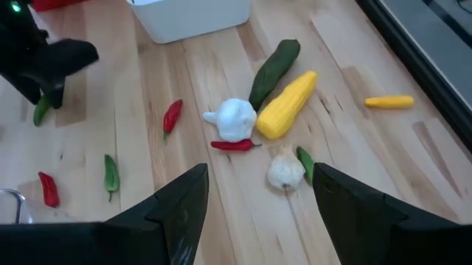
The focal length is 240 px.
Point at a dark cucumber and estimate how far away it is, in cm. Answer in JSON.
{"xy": [274, 66], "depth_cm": 34.2}
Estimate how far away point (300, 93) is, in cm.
31.8
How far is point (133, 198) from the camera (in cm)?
29.9
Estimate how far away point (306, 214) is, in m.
0.281
